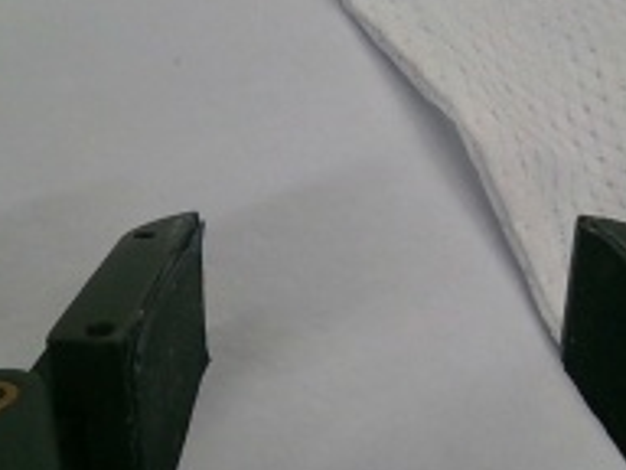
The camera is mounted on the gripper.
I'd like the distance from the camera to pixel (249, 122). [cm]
15.7 centimeters
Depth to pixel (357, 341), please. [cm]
14.6 centimeters
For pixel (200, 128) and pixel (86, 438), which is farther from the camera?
pixel (200, 128)
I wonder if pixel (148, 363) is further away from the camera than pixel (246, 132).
no
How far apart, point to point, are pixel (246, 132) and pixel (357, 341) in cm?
5.1 centimeters
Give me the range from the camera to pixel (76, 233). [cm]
13.7 centimeters
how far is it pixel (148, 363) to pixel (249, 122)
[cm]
8.9 centimeters
